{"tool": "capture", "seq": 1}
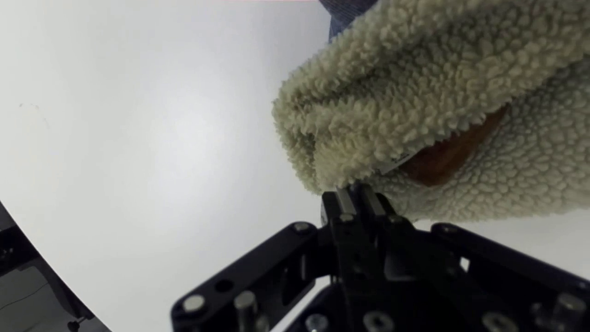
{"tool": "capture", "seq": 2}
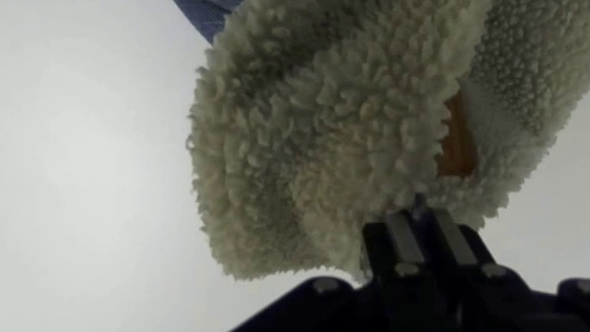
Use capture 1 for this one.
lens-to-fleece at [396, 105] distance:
14.3 cm.
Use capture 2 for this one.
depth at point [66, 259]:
59.7 cm.
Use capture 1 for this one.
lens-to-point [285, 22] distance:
23.7 cm.
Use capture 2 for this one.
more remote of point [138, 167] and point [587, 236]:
Point [138, 167].
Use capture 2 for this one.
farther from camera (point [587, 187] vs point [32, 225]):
Point [32, 225].
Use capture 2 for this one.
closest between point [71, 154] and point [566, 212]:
Point [566, 212].
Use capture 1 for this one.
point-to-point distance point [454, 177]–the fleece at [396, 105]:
5.8 cm.
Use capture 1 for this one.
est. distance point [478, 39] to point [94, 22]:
34.4 cm.
